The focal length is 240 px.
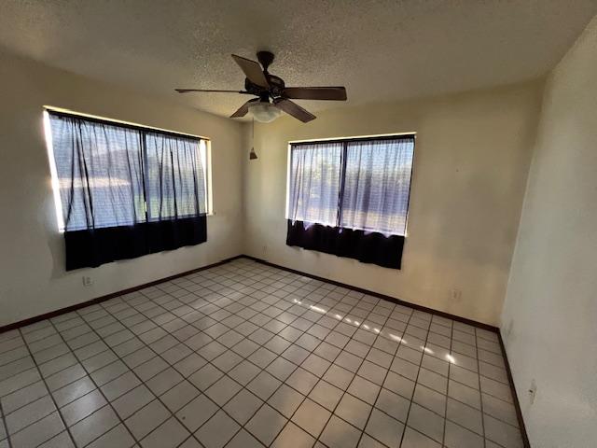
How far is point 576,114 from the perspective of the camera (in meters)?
1.49

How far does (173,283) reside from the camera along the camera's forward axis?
3479 mm

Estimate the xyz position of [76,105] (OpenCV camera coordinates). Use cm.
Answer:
(-227, -122, 246)

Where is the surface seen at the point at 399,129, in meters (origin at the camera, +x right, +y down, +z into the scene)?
(1.20, -1.13, 2.86)

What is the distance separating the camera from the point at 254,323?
2.58 metres

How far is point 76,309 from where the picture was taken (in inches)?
105

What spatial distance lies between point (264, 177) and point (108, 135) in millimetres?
2127

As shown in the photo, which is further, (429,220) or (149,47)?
(429,220)

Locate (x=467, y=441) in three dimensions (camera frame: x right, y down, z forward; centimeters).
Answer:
(103, 131, 146)

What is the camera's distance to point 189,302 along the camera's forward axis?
296 cm

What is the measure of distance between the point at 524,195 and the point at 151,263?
4.40m

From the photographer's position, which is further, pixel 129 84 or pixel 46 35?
pixel 129 84

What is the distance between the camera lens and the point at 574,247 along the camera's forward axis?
1.29 metres

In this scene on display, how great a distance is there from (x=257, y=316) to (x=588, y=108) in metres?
3.01

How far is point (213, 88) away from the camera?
2617 millimetres

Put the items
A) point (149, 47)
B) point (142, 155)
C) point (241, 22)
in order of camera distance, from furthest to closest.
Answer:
1. point (142, 155)
2. point (149, 47)
3. point (241, 22)

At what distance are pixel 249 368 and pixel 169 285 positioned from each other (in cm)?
207

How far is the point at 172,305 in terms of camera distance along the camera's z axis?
2873 mm

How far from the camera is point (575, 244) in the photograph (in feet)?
4.22

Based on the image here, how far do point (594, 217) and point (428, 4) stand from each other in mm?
1387

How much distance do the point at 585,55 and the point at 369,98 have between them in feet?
5.51

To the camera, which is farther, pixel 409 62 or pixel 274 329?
pixel 274 329

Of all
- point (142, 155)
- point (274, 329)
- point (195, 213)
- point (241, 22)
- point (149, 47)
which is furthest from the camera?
point (195, 213)
